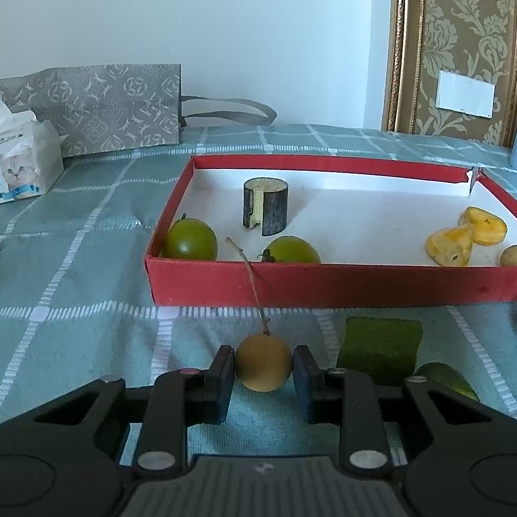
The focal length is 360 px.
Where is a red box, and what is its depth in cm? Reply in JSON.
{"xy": [179, 283], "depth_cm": 19.9}
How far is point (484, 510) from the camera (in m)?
0.04
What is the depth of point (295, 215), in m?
0.31
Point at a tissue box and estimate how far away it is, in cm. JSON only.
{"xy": [19, 163], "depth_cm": 32.1}
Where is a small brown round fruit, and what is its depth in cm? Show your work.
Location: (262, 357)
Edge pixels: (263, 333), (263, 391)
Span in pixels = 391 - 333 = 58 px
Real span ≈ 2.4 cm
Distance from the camera = focal length × real span / span in pixels = 360 × 2.4 / 58 = 14.9 cm
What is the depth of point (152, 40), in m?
0.64
